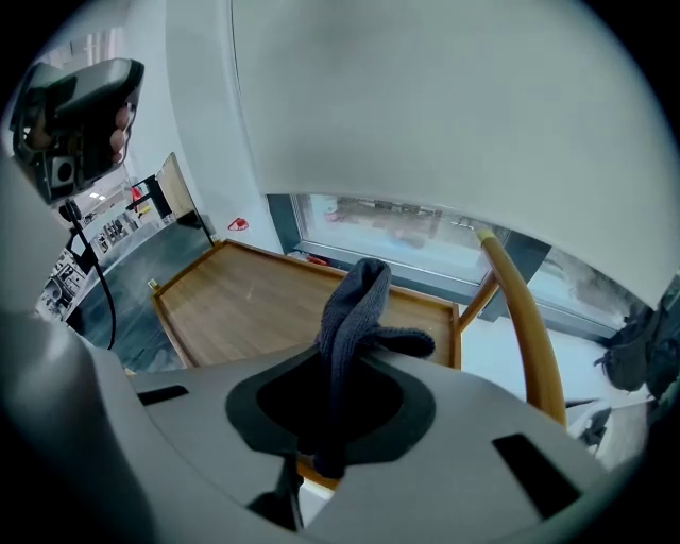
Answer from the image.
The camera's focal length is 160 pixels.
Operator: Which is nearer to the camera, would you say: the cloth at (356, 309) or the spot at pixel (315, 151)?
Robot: The cloth at (356, 309)
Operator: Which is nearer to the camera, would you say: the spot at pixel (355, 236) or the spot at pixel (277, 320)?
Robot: The spot at pixel (277, 320)
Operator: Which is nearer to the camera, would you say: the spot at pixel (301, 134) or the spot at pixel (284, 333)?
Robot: The spot at pixel (284, 333)
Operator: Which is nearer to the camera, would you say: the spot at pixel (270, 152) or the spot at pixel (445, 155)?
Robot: The spot at pixel (445, 155)
